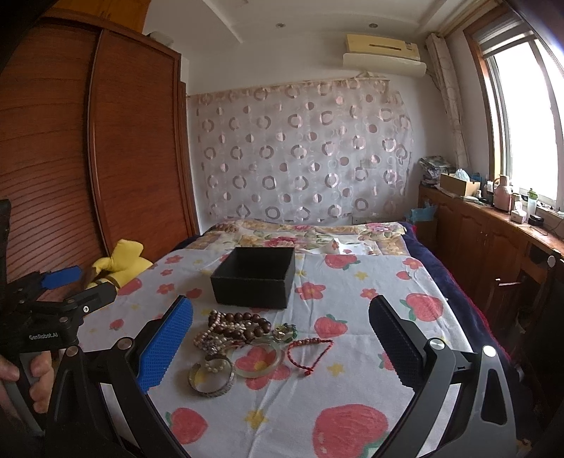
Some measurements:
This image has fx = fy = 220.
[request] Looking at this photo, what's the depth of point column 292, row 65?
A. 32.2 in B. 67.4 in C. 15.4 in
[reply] B
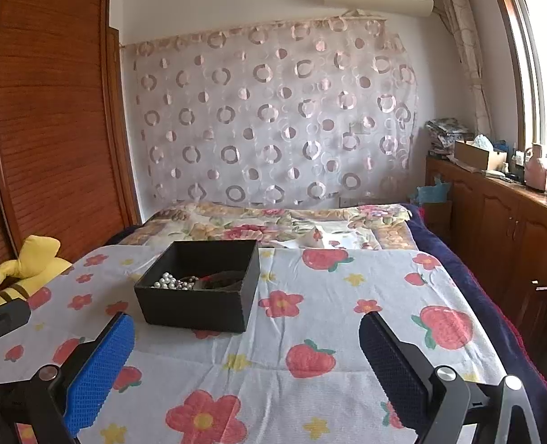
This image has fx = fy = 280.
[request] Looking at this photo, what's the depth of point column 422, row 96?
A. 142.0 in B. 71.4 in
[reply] B
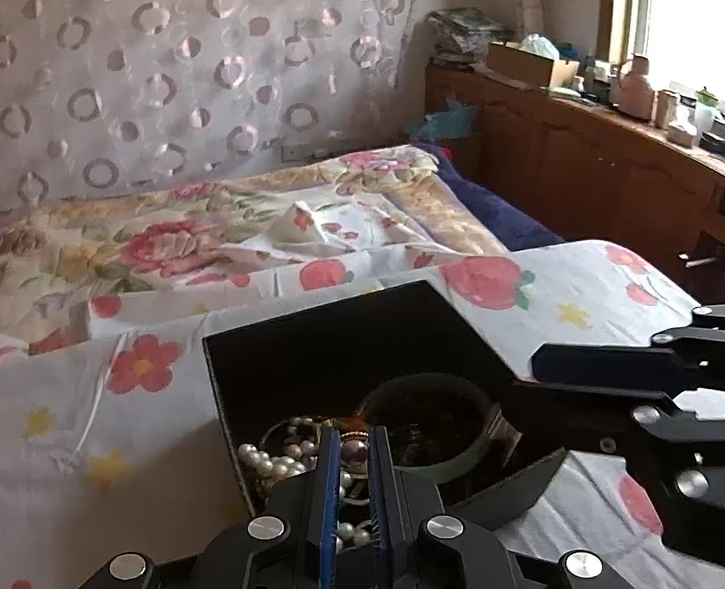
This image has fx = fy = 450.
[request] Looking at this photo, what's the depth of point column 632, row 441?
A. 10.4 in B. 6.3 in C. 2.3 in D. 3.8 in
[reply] D
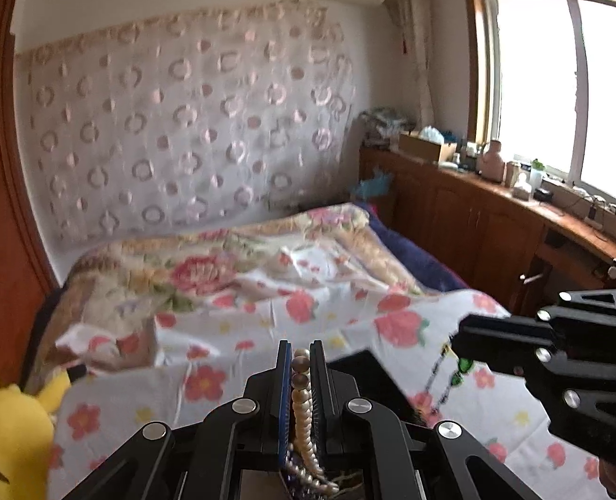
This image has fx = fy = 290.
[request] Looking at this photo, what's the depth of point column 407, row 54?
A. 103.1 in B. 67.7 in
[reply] B
